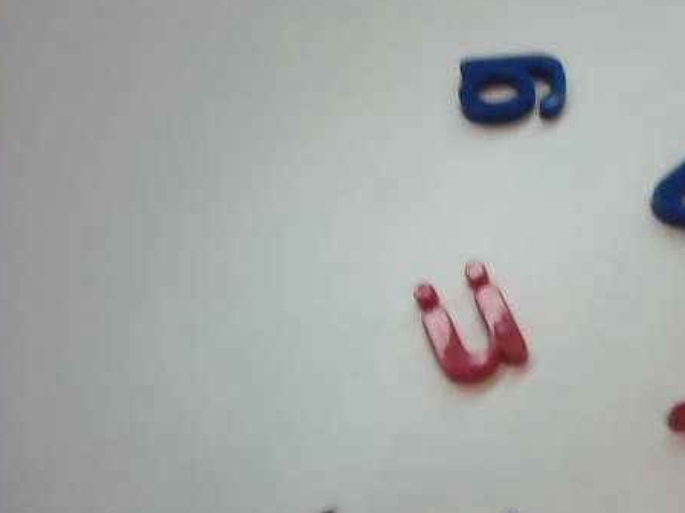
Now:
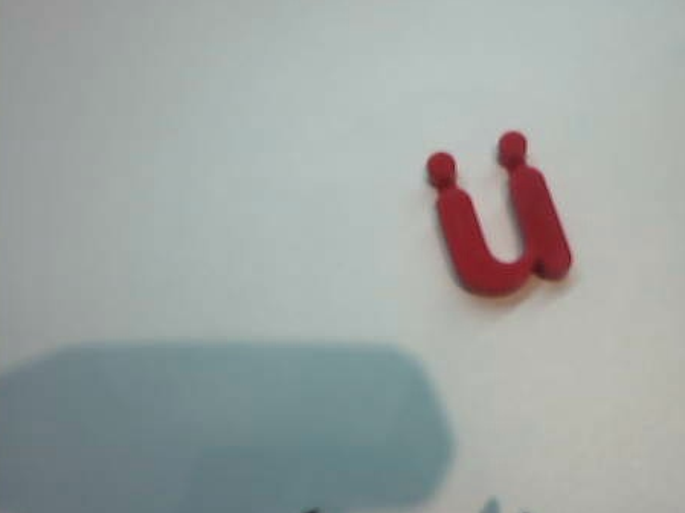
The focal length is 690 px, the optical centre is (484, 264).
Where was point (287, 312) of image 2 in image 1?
[320, 413]
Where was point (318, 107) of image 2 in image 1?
[337, 267]
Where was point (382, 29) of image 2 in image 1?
[379, 209]
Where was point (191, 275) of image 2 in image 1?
[251, 396]
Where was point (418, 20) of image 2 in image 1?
[404, 199]
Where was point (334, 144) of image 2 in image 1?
[350, 290]
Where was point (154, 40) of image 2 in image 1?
[224, 239]
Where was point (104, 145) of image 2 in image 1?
[190, 314]
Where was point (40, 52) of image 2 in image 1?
[147, 258]
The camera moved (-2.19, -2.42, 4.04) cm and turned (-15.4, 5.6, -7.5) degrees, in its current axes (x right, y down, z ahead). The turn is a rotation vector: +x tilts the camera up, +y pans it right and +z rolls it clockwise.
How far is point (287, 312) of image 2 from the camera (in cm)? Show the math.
Match in image 1: (320, 413)
Lens distortion: small
Without the rotation = (320, 413) rotated by (15.4, -5.6, 7.5) degrees = (244, 200)
Disparity in y = 200 - 312 = -112 px
Pixels from centre = 200 - 264 = -64 px
Depth = (focal length × move down - pixels from centre × move ahead) / disparity = (690 × (-2.42) - (-64) × 4.04) / (-112) = (-1669.8 - (-258.56)) / (-112) = -1411.24 / (-112) = 12.6 cm
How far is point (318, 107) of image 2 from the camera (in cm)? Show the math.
Match in image 1: (337, 267)
Lens distortion: small
Without the rotation = (337, 267) rotated by (15.4, -5.6, 7.5) degrees = (271, 49)
Disparity in y = 49 - 107 = -58 px
Pixels from centre = 49 - 264 = -215 px
Depth = (focal length × move down - pixels from centre × move ahead) / disparity = (690 × (-2.42) - (-215) × 4.04) / (-58) = (-1669.8 - (-868.6)) / (-58) = -801.2 / (-58) = 13.8 cm
